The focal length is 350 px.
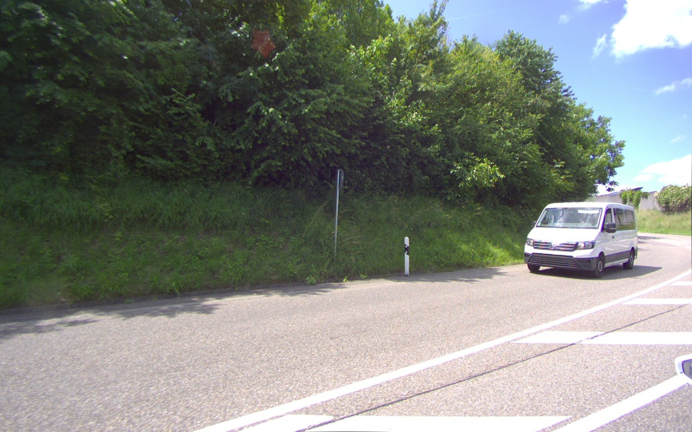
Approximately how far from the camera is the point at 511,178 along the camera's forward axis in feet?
61.7

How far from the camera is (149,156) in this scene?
363 inches

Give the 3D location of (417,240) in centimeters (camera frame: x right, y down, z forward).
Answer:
(250, 76, 1278)

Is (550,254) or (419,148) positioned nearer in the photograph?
(550,254)

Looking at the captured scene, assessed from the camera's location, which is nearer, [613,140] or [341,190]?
[341,190]

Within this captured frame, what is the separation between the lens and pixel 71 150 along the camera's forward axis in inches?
334

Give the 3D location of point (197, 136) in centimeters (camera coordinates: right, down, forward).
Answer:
(-394, -205, 927)

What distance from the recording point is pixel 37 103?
8.78m

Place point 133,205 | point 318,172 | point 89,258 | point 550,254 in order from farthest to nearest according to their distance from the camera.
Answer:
1. point 318,172
2. point 550,254
3. point 133,205
4. point 89,258

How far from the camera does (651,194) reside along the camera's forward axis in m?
62.0

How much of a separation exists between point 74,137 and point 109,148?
69cm

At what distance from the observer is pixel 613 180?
136 feet

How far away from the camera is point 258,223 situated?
32.4ft

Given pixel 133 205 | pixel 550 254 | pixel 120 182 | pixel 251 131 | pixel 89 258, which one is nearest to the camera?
pixel 89 258

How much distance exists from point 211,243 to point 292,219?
8.86 feet

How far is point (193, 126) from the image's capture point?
31.0 feet

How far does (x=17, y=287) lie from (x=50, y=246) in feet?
3.57

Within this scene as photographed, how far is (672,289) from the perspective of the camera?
8.44 meters

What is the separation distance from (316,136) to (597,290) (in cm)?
821

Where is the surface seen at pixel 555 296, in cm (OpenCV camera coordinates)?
(433, 157, 741)

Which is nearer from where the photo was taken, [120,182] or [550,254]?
[120,182]

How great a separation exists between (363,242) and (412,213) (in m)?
3.15

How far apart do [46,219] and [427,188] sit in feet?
45.3
